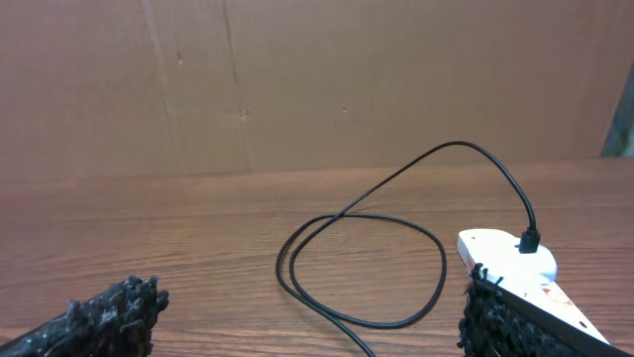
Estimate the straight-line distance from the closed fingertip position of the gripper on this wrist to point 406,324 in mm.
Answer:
248

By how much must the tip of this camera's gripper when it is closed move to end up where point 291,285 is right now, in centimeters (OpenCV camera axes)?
(-2.5, 8.7, 26.7)

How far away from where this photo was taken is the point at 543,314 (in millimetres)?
69

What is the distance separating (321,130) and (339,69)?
11.5 centimetres

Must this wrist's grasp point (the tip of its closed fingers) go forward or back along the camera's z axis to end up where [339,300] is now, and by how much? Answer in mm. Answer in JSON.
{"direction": "forward", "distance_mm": 241}

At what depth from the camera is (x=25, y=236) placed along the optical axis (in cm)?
49.4

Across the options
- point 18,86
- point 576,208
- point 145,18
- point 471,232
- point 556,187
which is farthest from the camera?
point 18,86

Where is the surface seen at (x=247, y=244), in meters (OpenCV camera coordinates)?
(-0.091, 0.091, 0.436)

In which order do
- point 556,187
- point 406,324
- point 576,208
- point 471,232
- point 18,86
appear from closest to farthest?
1. point 406,324
2. point 471,232
3. point 576,208
4. point 556,187
5. point 18,86

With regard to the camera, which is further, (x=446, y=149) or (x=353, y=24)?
(x=446, y=149)

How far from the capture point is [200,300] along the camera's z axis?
0.348 meters

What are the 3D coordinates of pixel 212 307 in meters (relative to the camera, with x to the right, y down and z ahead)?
(-0.107, 0.138, 0.338)

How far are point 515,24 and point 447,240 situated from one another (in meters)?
0.381

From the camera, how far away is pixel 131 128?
637mm

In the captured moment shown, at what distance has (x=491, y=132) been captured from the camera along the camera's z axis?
595mm

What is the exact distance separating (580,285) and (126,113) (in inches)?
29.37

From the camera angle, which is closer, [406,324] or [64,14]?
[406,324]

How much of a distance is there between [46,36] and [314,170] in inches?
21.42

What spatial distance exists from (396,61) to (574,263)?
0.385 meters

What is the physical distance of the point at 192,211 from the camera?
1.728ft

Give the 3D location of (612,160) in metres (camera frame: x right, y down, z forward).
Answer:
(0.549, -0.031, 0.586)

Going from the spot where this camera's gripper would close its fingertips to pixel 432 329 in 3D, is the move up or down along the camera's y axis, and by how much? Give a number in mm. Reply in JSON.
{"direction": "down", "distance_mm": 107}

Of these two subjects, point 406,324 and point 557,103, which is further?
point 557,103

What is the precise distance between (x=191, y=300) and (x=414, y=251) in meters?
0.266

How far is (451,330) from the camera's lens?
29.4cm

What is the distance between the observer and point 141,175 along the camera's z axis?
26.74 inches

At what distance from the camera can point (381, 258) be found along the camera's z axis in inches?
15.40
